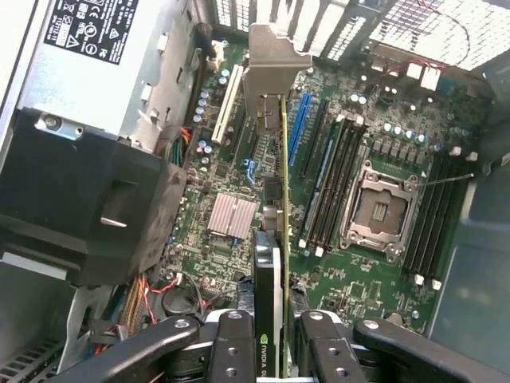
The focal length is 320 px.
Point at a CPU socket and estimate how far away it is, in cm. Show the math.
Pixel: (378, 212)
Edge pixels: (369, 247), (391, 175)
Size in the image = sqrt((391 - 369)**2 + (247 - 175)**2) = 75 px
Physical size ~ 8.4 cm
Distance from the camera = focal length * physical size / size in the image = 320 * 8.4 / 75 = 35.8 cm
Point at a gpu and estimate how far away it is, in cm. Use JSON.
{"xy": [270, 264], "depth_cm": 13.0}
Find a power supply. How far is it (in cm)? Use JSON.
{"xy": [103, 47], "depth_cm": 20.2}
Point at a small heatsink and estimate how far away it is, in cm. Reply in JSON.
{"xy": [231, 215], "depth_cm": 34.1}
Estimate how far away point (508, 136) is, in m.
0.318
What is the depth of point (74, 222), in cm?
19.8
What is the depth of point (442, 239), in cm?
35.1
